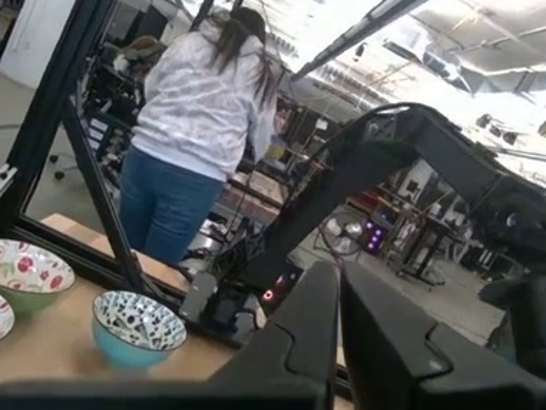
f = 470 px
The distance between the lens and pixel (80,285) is 0.707m.
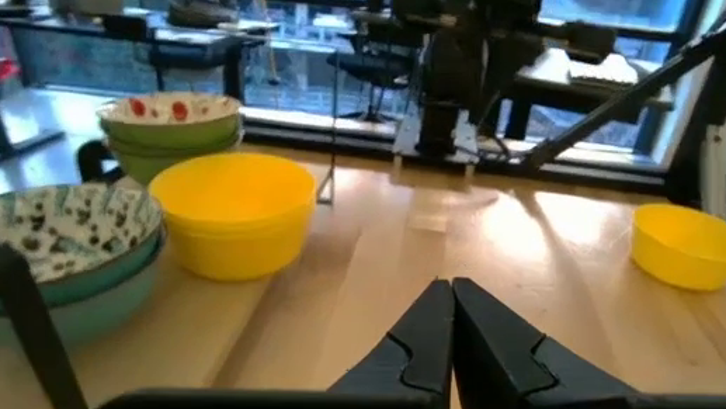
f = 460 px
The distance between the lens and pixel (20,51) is 3.247m.
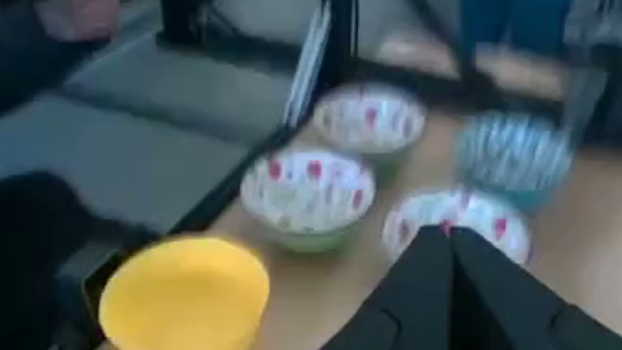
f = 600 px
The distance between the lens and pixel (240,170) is 0.633m.
